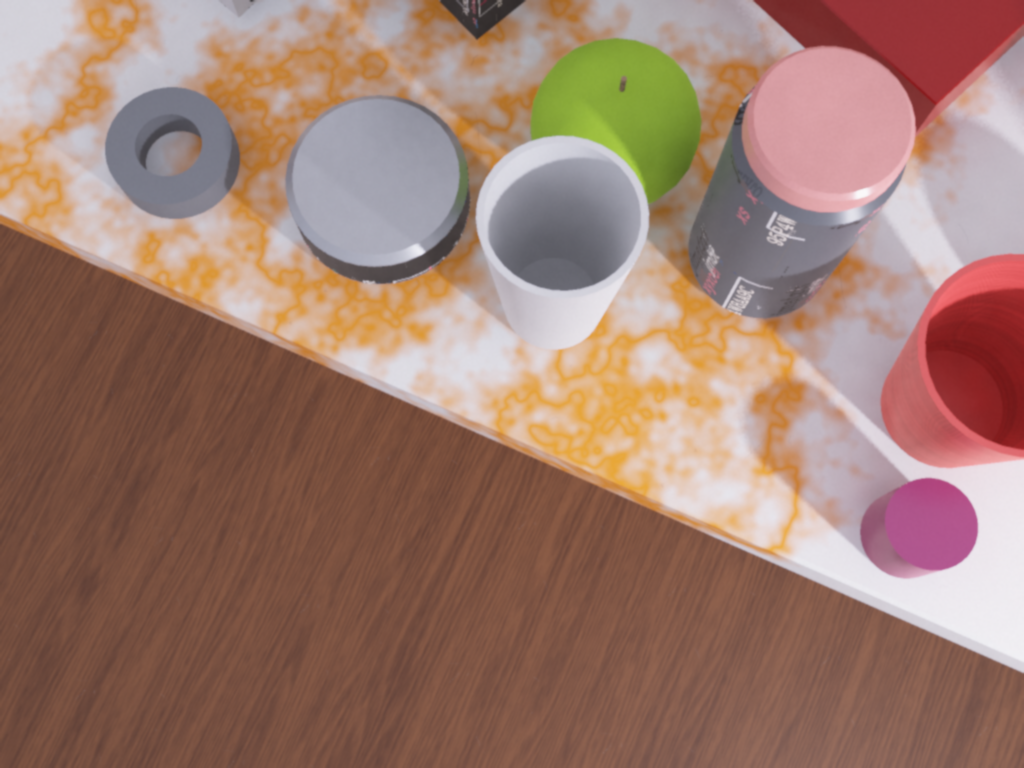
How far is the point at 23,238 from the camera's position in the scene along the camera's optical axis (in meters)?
1.304

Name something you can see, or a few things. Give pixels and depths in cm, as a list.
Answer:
- cylinder [919,529]: 53.7 cm

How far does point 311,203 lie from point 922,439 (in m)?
0.291

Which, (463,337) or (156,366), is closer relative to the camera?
(463,337)

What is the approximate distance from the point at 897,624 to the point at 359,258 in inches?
32.59

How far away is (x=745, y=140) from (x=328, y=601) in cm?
84.6

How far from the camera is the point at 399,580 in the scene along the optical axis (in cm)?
122.2

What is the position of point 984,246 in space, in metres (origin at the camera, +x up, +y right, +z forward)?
(0.066, 0.228, 0.609)

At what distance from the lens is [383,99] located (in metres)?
0.590

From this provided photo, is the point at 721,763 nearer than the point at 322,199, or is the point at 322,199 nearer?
the point at 322,199

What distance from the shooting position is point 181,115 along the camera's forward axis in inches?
23.82

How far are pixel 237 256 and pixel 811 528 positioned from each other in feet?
0.984

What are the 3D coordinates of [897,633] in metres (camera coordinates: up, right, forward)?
(-0.239, 0.370, 1.210)

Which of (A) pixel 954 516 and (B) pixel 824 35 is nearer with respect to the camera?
(A) pixel 954 516

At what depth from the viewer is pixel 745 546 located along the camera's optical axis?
59.3 centimetres

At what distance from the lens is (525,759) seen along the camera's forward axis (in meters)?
1.182

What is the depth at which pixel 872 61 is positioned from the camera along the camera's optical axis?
0.470m

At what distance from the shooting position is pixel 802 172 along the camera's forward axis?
1.509ft
